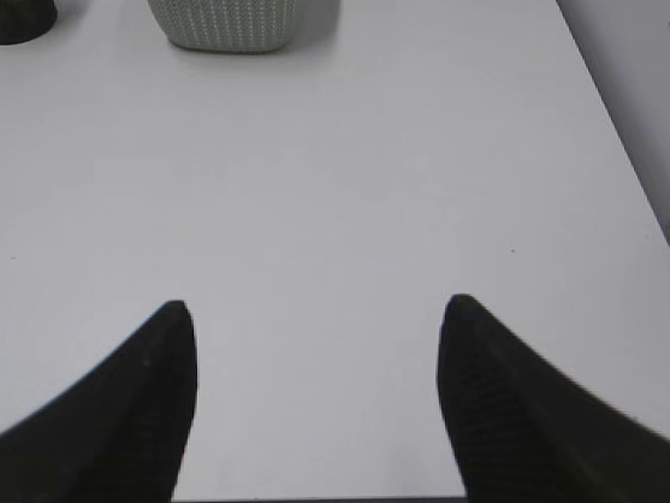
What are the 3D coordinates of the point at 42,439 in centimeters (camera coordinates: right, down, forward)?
(-3.6, 2.3, 7.4)

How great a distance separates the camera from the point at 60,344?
1.168 ft

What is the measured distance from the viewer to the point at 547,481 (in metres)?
0.074

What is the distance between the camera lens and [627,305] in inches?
15.06

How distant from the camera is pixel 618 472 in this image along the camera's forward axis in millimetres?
66

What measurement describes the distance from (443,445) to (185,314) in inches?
9.90

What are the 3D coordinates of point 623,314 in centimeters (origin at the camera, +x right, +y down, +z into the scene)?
(18.1, 3.9, 37.9)

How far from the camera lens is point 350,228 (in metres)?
0.410

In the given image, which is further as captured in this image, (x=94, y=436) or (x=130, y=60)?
(x=130, y=60)

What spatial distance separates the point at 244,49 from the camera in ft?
1.671

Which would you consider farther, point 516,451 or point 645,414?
point 645,414

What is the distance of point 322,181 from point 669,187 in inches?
10.47

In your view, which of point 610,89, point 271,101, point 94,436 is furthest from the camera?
point 610,89

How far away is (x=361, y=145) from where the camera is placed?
17.94 inches

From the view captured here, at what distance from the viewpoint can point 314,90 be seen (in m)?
0.490

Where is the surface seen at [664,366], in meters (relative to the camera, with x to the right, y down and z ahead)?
(0.195, 0.068, 0.359)

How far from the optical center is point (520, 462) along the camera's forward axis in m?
0.083

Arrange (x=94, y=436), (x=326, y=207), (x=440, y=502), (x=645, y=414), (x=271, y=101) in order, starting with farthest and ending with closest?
(x=271, y=101) → (x=326, y=207) → (x=645, y=414) → (x=440, y=502) → (x=94, y=436)

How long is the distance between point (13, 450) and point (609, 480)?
0.067m

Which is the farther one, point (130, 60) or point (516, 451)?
point (130, 60)

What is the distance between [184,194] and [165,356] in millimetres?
339

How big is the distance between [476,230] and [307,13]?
0.280 meters

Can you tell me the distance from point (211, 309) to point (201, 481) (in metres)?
0.100
